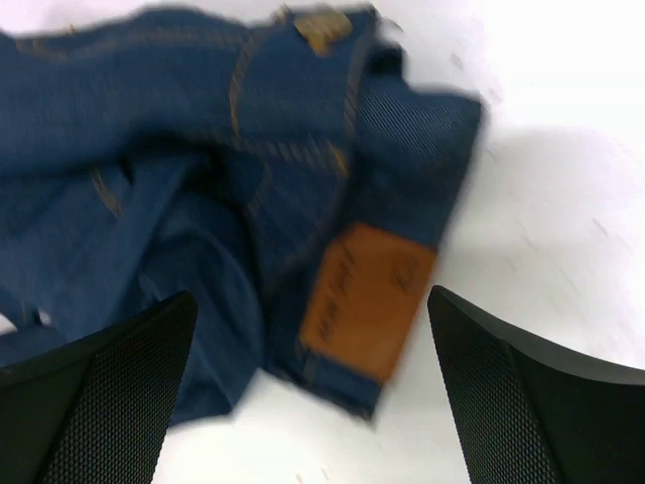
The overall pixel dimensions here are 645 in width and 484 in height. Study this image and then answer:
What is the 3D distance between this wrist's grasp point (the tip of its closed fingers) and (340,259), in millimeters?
52

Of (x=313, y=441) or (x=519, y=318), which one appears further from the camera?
(x=313, y=441)

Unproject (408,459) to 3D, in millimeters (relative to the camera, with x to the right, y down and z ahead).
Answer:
(48, 121, 223)

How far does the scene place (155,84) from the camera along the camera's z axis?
0.491 ft

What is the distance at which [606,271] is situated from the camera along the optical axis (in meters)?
0.155

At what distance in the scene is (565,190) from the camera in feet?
0.505

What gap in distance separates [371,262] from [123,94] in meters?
0.127

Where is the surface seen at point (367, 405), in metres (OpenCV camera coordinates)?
(0.023, 0.086, 0.211)

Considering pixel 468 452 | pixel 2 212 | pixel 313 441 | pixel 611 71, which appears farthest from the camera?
pixel 313 441

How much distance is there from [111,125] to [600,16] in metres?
0.185

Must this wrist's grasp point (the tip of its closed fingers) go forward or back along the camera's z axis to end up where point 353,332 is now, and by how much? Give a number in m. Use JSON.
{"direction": "forward", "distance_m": 0.052}

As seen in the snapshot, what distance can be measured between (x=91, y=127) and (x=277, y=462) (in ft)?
0.788

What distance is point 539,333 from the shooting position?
6.78 inches

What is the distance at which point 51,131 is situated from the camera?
6.41 inches

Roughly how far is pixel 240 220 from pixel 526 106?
143 millimetres

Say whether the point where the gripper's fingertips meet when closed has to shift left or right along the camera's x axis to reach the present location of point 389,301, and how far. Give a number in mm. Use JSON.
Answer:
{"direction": "right", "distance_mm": 36}

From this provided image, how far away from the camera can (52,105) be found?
0.524ft

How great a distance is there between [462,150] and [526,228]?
4.7cm

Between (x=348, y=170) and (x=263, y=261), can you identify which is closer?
(x=348, y=170)

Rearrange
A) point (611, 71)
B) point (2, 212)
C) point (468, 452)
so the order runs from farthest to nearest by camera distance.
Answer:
point (2, 212) > point (611, 71) > point (468, 452)

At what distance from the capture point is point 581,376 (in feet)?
0.211

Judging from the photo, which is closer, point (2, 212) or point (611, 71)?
point (611, 71)

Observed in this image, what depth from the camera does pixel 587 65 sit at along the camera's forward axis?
0.141 m

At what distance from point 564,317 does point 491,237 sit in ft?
0.147

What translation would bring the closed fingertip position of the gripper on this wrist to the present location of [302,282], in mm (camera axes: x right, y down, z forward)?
(-6, 1, 64)

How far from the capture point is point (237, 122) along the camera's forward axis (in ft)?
0.489

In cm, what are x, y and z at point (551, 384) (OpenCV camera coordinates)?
(3.9, 2.4, 6.7)
